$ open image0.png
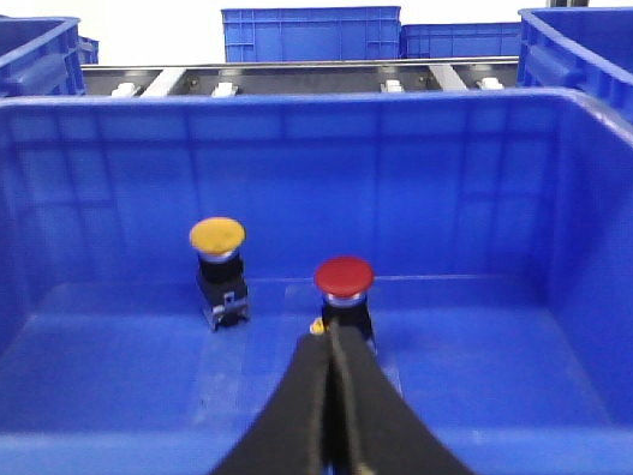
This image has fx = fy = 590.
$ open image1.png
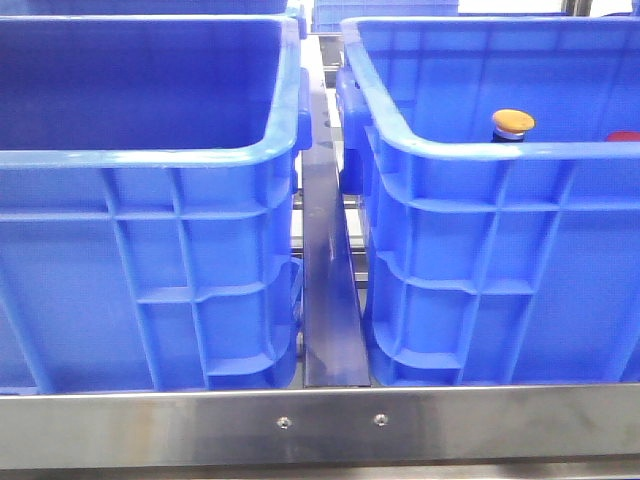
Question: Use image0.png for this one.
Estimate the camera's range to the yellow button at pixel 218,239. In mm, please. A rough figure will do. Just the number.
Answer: 416

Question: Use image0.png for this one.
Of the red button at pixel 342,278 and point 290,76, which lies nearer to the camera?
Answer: red button at pixel 342,278

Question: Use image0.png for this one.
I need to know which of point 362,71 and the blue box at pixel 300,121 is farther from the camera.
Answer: point 362,71

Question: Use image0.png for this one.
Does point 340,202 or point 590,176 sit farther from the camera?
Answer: point 340,202

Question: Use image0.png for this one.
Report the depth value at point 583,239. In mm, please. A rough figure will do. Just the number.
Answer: 396

